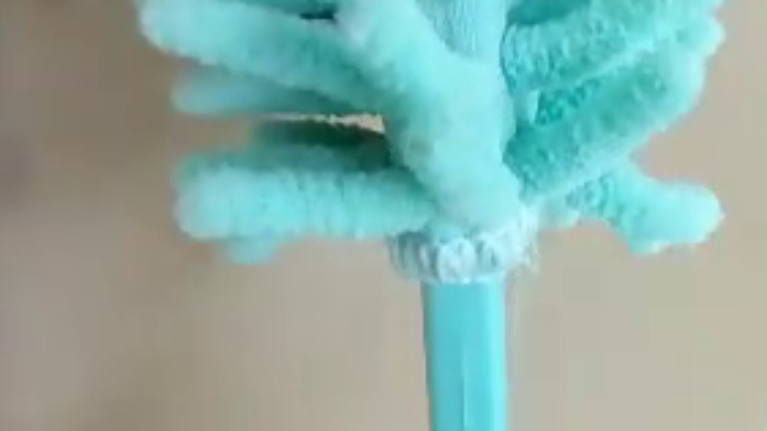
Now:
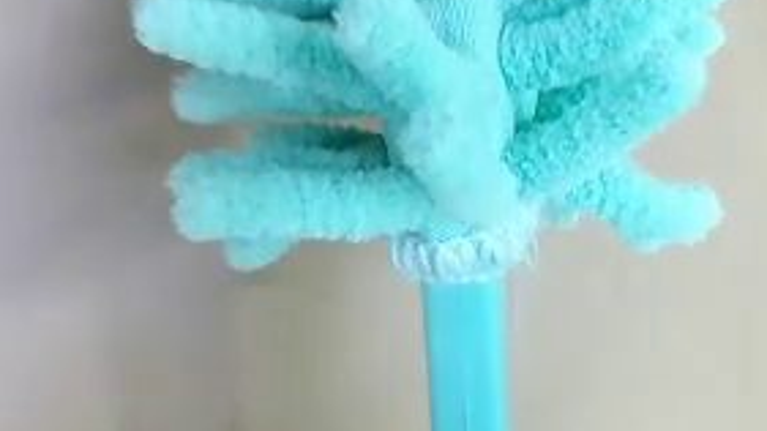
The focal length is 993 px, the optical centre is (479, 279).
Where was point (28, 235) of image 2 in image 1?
out of view
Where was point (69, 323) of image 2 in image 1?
out of view
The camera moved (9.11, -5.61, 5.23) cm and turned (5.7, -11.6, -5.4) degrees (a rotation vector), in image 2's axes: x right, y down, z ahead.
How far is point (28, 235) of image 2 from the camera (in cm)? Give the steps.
Same point in image 1: out of view, so can't triangulate
Estimated depth ≈ 17.9 cm
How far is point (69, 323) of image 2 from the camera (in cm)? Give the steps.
Same point in image 1: out of view, so can't triangulate
Estimated depth ≈ 18.4 cm
